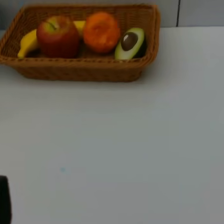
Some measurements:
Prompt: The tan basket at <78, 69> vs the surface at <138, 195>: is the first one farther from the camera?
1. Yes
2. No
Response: 1. Yes

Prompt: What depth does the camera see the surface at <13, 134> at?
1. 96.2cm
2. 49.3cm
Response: 2. 49.3cm

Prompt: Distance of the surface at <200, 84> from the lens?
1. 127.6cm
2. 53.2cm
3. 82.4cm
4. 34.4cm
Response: 2. 53.2cm

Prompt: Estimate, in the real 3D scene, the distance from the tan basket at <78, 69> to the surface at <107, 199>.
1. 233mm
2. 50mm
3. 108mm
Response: 1. 233mm

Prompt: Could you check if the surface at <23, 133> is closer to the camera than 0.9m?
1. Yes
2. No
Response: 1. Yes

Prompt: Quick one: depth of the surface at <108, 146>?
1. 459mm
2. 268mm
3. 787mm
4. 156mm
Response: 1. 459mm

